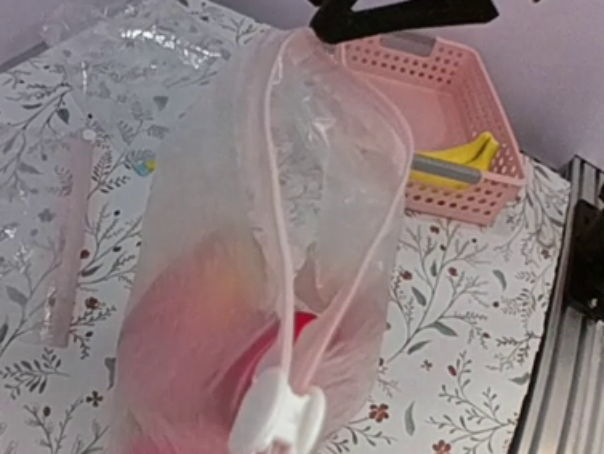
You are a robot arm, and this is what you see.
distance camera to the surface at (415, 414): 44 centimeters.
larger camera distance the surface at (505, 177) or the surface at (53, 233): The surface at (505, 177).
the surface at (423, 137) distance from lens: 70 centimeters.
spatial distance the surface at (574, 427) to the surface at (505, 177): 26 centimeters.
sensor-to-surface at (104, 348) distance: 41 centimeters.
the surface at (574, 427) vs the surface at (575, 79) closest: The surface at (574, 427).
dist the surface at (575, 79) to the surface at (415, 414): 55 centimeters.
